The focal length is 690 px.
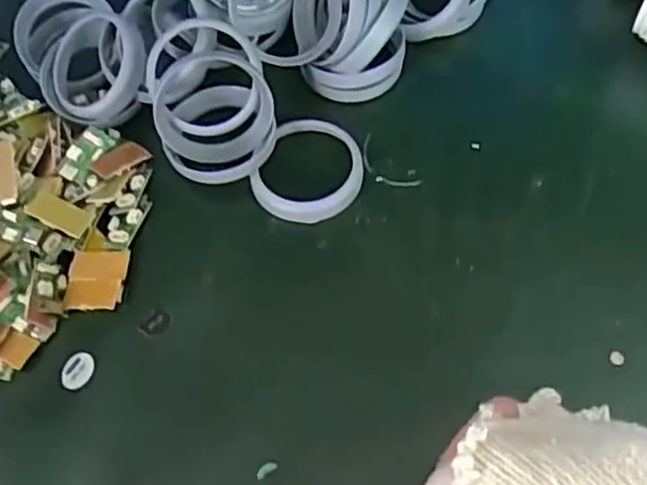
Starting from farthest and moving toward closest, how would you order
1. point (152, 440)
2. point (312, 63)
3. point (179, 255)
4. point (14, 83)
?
point (14, 83) → point (312, 63) → point (179, 255) → point (152, 440)

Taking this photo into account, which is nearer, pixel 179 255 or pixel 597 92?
pixel 179 255

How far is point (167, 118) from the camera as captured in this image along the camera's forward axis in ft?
1.156

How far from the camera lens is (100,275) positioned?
331mm

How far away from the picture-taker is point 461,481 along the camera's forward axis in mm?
182

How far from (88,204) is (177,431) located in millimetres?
126

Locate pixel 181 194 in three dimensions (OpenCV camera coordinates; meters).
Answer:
(-0.073, -0.025, 0.353)

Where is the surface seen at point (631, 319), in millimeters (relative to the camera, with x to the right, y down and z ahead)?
(141, 35, 314)

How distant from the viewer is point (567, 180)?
0.353m

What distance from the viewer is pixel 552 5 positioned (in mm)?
417

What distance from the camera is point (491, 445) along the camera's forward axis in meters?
0.187

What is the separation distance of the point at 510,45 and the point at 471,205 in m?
0.116

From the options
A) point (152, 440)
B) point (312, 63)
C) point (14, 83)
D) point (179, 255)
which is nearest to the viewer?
point (152, 440)

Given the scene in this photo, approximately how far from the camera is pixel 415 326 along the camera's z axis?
1.059ft

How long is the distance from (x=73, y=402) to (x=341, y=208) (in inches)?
6.20

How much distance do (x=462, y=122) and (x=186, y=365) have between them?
19.6 cm

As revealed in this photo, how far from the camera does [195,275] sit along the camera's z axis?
0.332 metres

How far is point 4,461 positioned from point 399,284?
0.194 meters

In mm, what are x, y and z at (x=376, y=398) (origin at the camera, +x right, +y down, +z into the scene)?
(24, 71, 310)

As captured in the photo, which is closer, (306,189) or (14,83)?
(306,189)

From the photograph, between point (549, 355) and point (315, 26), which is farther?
point (315, 26)

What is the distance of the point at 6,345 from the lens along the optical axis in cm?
31.8

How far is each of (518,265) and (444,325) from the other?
4.8 centimetres
